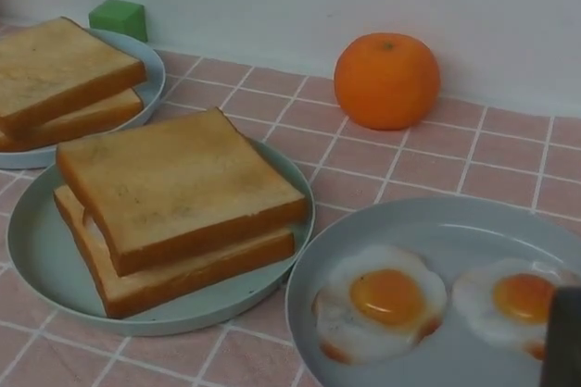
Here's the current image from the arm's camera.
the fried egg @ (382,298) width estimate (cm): 7.7
